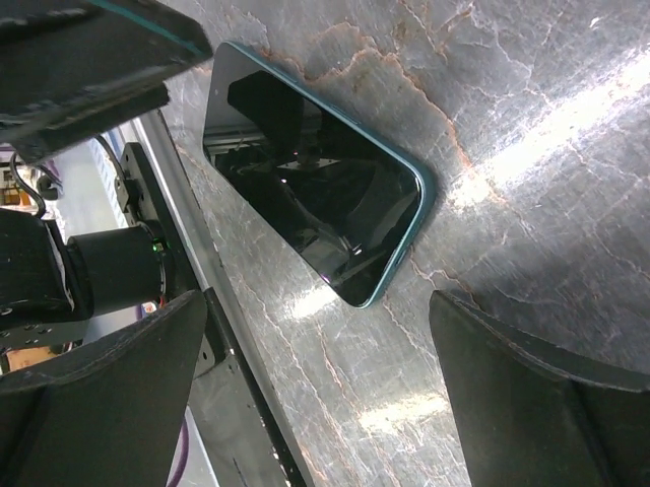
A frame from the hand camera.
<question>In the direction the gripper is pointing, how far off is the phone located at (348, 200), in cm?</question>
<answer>The phone located at (348, 200) is 4.2 centimeters ahead.</answer>
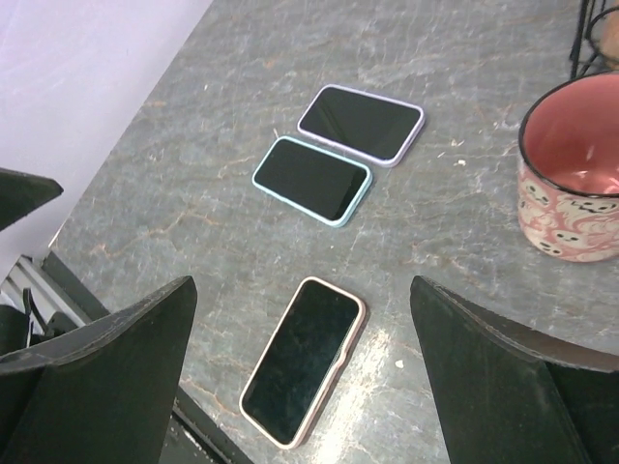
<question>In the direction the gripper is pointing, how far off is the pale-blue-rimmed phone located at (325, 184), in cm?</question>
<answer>The pale-blue-rimmed phone located at (325, 184) is 23.7 centimeters ahead.</answer>
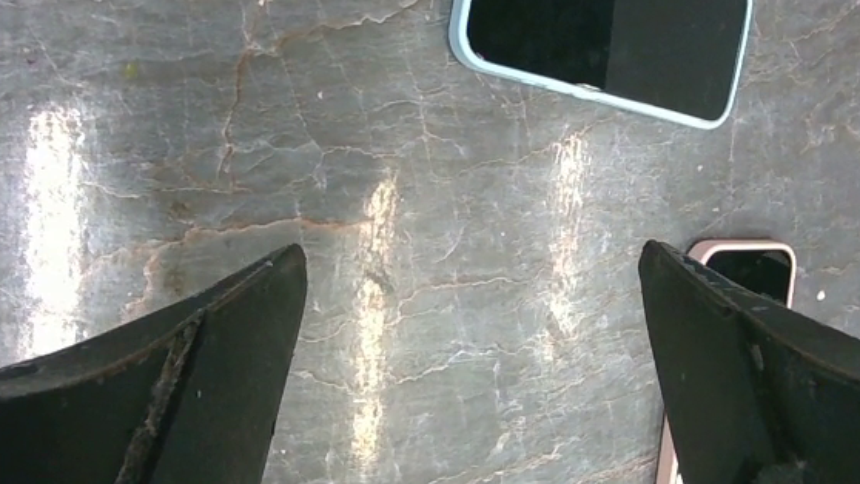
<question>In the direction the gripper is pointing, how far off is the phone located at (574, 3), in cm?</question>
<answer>The phone located at (574, 3) is 13.5 centimeters ahead.</answer>
